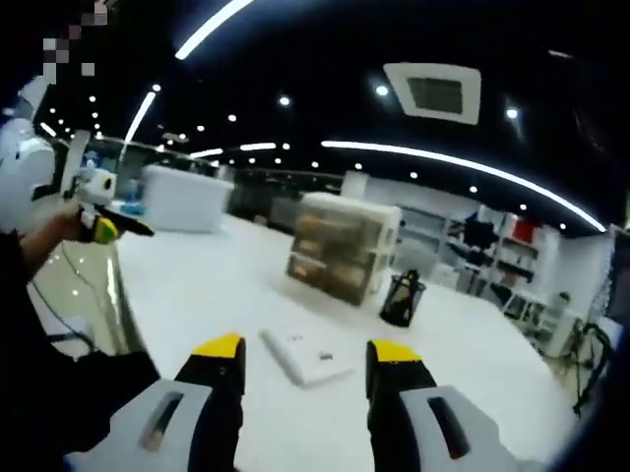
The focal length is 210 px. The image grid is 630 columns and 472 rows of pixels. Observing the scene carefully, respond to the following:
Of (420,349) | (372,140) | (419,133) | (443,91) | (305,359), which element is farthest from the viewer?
(372,140)

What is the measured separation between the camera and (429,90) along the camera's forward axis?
1.373 m

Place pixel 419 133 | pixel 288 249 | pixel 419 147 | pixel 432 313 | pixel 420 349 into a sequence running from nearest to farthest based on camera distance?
1. pixel 420 349
2. pixel 432 313
3. pixel 288 249
4. pixel 419 133
5. pixel 419 147

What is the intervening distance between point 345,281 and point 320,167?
5593mm

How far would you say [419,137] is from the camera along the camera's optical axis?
278.2cm

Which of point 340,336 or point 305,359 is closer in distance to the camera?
point 305,359

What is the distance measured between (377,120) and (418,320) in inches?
130.15

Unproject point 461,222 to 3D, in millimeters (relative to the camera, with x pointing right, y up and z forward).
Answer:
(3509, 479, 3869)

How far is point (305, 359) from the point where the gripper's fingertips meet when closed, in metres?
0.137

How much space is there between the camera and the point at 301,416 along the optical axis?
0.491 ft

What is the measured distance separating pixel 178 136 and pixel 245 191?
9.765 feet

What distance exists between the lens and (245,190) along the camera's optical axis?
20.498 ft

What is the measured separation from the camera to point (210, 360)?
7.5 centimetres

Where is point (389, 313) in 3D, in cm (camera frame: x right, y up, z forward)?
(17.9, -15.6, 42.3)

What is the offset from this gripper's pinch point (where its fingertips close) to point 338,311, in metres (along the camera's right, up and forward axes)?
(0.051, -0.091, 0.304)

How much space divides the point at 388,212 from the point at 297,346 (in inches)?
12.90

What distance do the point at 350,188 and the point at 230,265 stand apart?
5250 millimetres

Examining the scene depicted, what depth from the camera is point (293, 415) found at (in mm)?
149

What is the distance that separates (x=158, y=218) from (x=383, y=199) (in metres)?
5.287

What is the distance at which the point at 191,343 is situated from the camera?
20.7cm

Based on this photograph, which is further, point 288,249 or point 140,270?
point 288,249

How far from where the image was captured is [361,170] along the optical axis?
5293 mm

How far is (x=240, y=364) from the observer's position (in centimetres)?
8.6

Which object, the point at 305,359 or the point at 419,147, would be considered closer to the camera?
the point at 305,359

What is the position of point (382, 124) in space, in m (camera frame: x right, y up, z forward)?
(1.204, 1.959, 2.872)

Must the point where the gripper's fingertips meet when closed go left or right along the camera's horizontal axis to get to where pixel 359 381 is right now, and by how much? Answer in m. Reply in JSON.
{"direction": "right", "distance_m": 0.053}

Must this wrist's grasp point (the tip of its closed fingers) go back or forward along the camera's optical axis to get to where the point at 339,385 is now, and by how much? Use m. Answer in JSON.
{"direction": "forward", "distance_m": 0.077}
